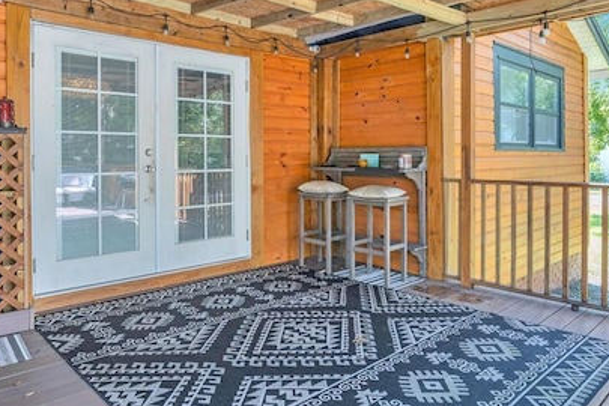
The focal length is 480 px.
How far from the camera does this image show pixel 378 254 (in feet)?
14.9

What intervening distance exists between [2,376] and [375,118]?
3.65m

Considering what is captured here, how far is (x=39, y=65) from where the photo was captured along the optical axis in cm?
343

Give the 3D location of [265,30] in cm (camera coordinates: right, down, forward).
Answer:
(-39, -173, 470)

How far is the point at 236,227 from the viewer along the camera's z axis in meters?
4.70

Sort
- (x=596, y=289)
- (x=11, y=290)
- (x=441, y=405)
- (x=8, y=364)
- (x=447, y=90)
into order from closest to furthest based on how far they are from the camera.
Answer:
(x=441, y=405), (x=8, y=364), (x=11, y=290), (x=447, y=90), (x=596, y=289)

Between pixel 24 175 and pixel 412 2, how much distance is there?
9.88 ft

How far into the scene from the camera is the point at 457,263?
439 centimetres

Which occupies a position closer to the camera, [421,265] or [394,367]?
[394,367]

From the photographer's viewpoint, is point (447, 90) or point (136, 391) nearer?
point (136, 391)

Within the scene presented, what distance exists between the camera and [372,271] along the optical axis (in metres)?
4.72

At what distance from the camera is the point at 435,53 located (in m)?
4.23

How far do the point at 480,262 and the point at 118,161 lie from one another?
348cm

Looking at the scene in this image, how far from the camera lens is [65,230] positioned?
12.0ft

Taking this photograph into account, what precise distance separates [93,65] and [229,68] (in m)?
1.24

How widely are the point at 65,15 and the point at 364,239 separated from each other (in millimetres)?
3237

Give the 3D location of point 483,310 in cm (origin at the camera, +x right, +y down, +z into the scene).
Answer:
(131, 78, 354)

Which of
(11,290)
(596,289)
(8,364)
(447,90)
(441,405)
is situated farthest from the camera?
(596,289)

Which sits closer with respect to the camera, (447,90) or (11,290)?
(11,290)

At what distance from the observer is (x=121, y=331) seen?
3.20 m

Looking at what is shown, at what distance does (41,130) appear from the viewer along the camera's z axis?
11.4 ft

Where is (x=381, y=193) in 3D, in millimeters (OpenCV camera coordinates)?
(689, -95, 4266)

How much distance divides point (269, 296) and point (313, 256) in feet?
4.82
